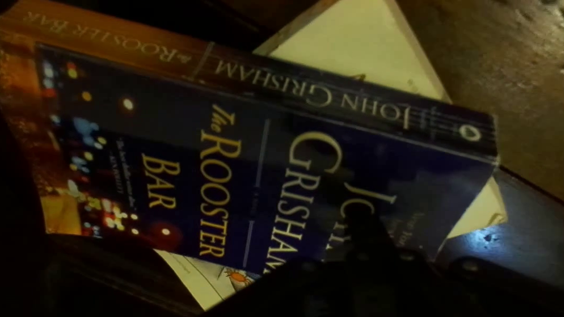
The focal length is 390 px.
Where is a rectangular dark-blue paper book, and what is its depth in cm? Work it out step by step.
Pixel: (207, 148)
Endpoints: (0, 104), (456, 221)
Apparent size = sqrt((456 - 0)^2 + (221 - 104)^2) = 471 px
True size: about 19.4 cm
Distance from the camera = focal length * true size / apparent size = 390 * 19.4 / 471 = 16.1 cm
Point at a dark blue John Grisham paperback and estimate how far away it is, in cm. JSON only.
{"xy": [223, 177], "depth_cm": 16.7}
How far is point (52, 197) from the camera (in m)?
0.190
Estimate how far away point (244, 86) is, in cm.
14.4
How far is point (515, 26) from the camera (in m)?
0.157
